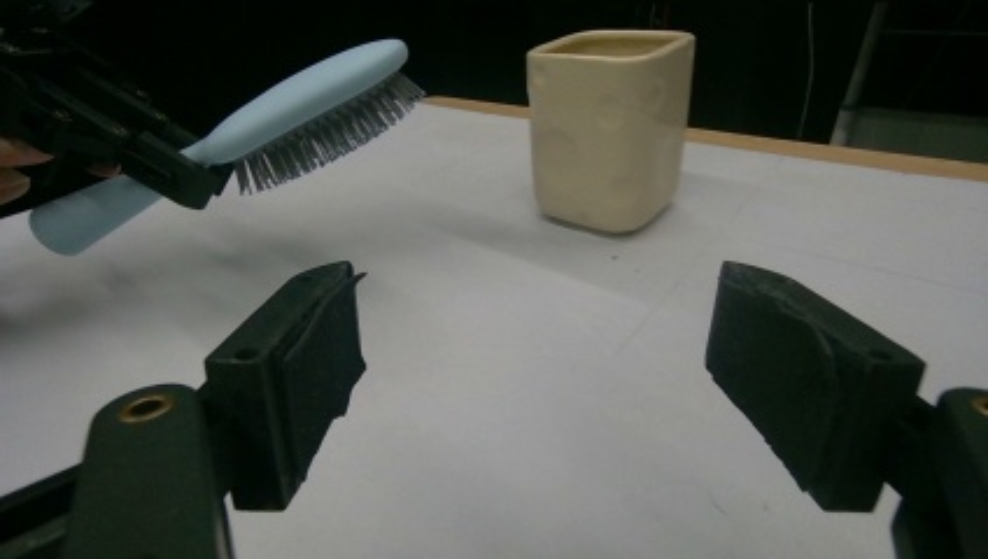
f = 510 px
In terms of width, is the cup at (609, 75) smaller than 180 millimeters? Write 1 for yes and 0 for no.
1
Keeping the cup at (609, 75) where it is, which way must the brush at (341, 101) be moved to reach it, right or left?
right
